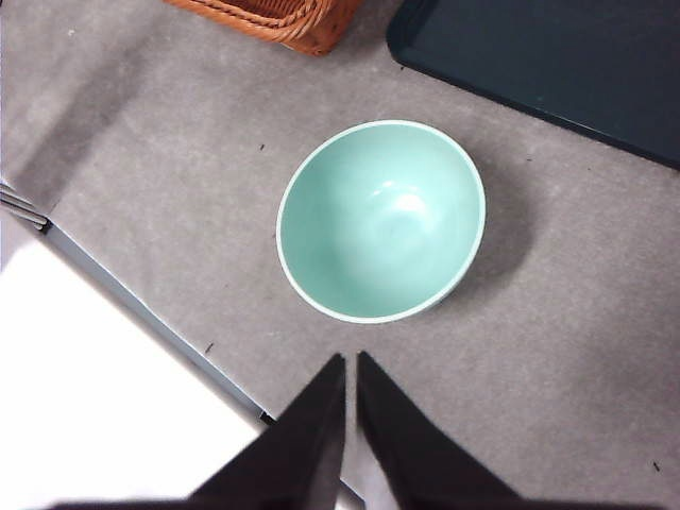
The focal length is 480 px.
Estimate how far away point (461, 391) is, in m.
0.28
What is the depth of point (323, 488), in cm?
8.7
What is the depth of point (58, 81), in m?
0.49
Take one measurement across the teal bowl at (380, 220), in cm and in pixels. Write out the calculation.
True size ≈ 12.1 cm
Edge pixels: (277, 221), (483, 221)
Apparent size = 483 - 277 = 206 px
